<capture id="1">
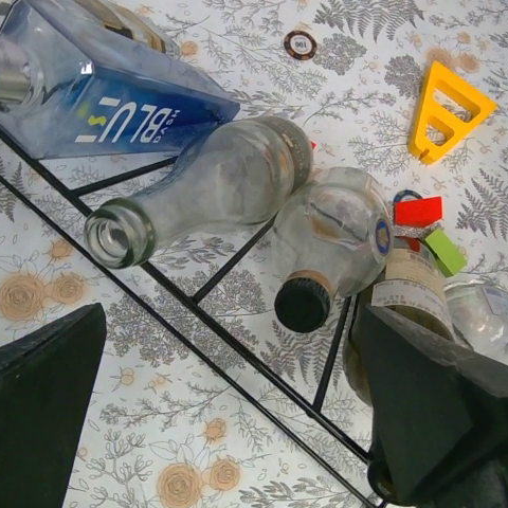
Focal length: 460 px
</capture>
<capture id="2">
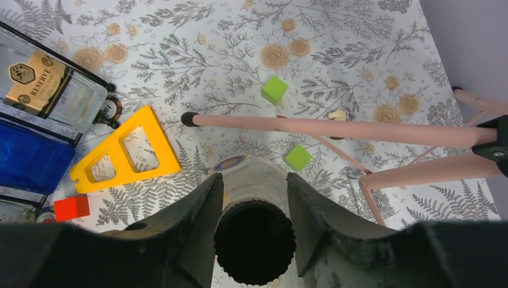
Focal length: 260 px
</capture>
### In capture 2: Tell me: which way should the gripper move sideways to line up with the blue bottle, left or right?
left

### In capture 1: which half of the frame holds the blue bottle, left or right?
left

